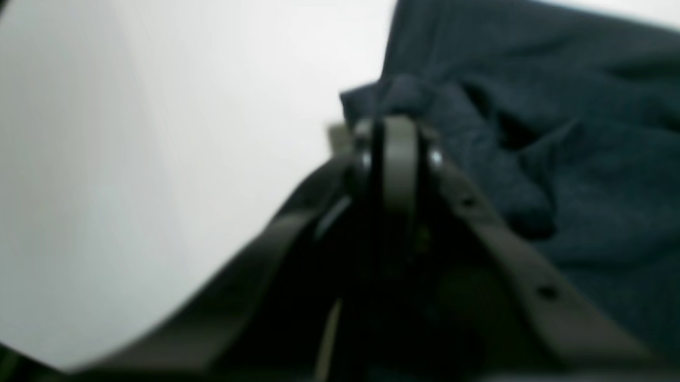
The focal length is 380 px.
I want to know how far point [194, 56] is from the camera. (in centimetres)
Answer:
It's roughly 19.3 cm from the lens.
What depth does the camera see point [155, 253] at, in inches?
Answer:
Close to 6.8 in.
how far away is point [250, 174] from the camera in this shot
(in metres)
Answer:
0.176 m from the camera.
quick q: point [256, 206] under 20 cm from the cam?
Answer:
yes
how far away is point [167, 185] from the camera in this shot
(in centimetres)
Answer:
18.0 cm or so.
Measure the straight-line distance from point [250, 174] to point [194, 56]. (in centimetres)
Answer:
Approximately 6.8 cm.
